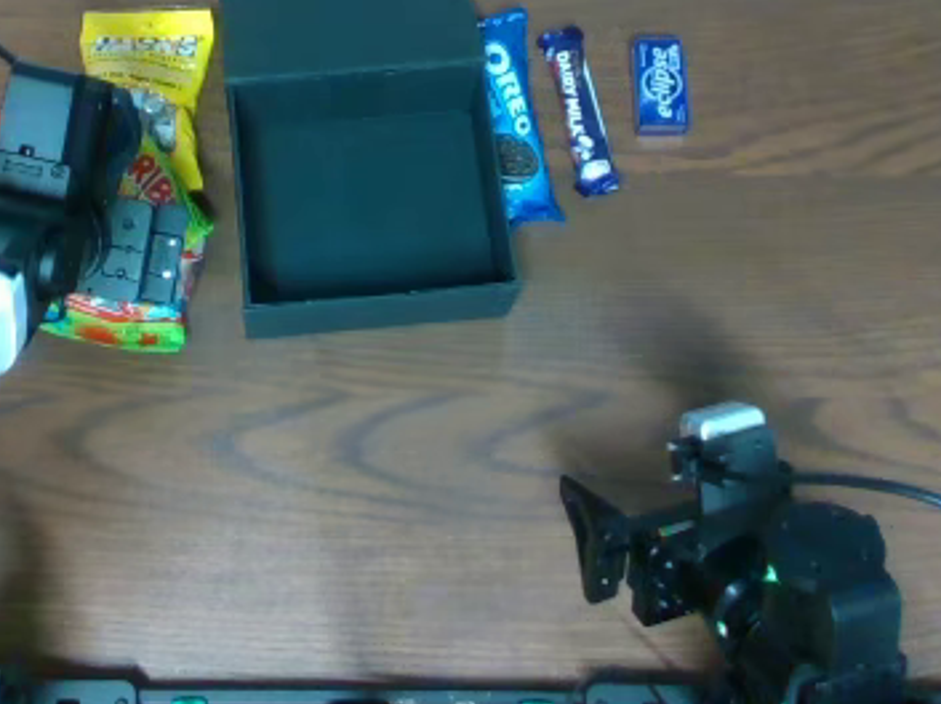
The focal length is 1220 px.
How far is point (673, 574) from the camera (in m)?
0.716
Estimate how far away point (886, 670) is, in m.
0.605
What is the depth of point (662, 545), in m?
0.700
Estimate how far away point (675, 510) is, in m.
0.723
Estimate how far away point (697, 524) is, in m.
0.713
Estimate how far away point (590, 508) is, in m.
0.737
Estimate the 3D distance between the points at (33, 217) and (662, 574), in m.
0.416
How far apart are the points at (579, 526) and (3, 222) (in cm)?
41.6
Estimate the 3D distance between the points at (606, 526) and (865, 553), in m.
0.153
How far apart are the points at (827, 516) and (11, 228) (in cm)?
43.4
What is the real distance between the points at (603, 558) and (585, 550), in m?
0.044
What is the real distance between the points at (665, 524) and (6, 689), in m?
0.394
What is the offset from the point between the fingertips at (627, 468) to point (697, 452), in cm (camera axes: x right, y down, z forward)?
4.7, -1.0, 0.4
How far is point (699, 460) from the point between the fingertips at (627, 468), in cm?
4.9
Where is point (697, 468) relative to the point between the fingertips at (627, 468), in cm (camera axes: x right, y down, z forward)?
4.9, 0.1, 0.8
